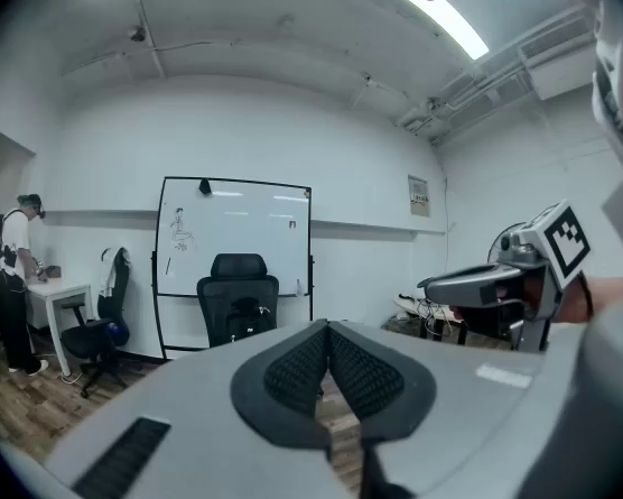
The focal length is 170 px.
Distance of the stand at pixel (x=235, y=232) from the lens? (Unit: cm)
120.1 cm or so.
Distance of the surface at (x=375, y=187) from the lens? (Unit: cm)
173.9 cm or so.
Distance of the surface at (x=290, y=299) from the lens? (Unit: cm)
142.1 cm or so.
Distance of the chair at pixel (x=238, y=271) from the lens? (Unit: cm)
107.8 cm or so.
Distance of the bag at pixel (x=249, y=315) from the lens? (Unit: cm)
86.1 cm or so.
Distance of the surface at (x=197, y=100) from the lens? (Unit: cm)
114.8 cm or so.
